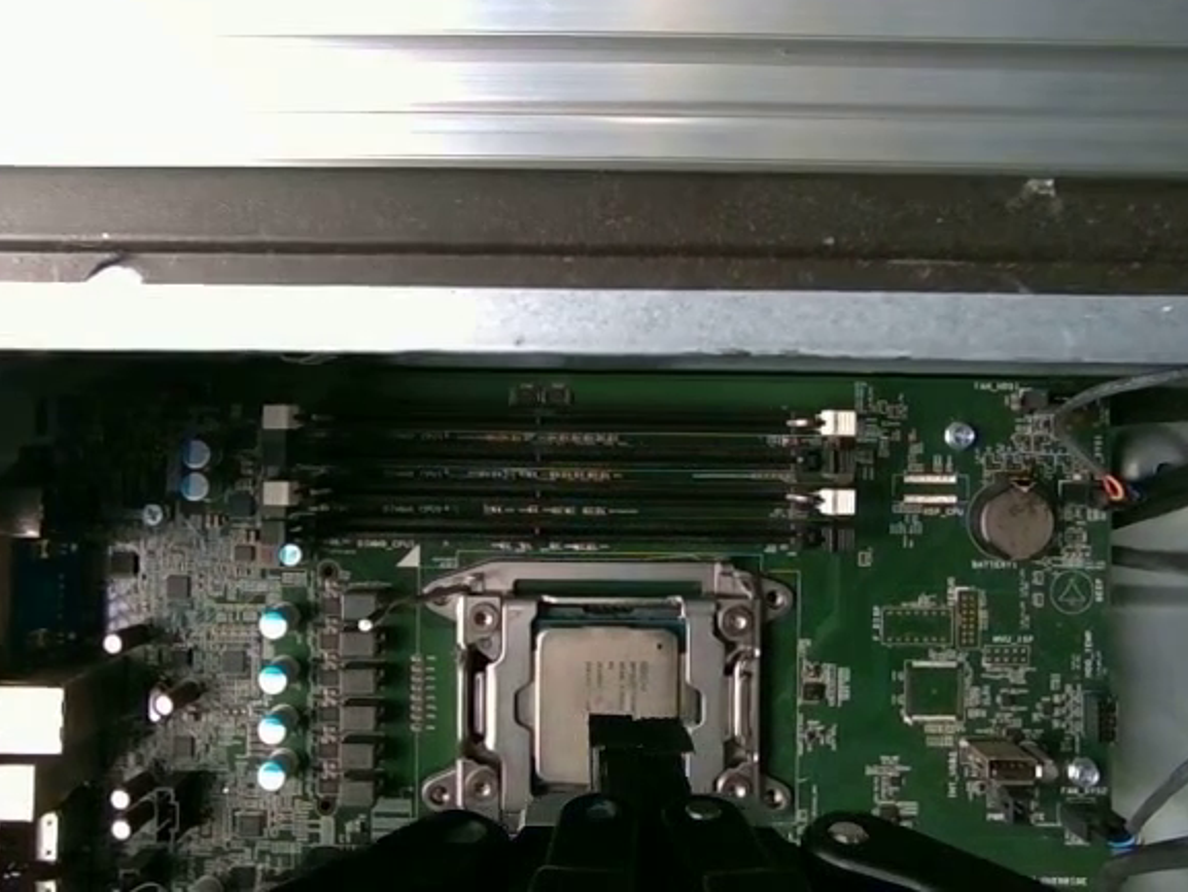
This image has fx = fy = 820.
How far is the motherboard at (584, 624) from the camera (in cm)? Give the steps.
Actual span ~ 28.7 cm
Endpoints: (94, 628), (1105, 621)
Span in the image = sqrt((1105 - 94)**2 + (628 - 621)**2) = 1011 px
Distance from the camera = focal length * actual span / span in the image = 820 * 28.7 / 1011 = 23.3 cm
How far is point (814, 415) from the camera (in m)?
0.228
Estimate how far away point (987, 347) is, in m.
0.082
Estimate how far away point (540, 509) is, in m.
0.228
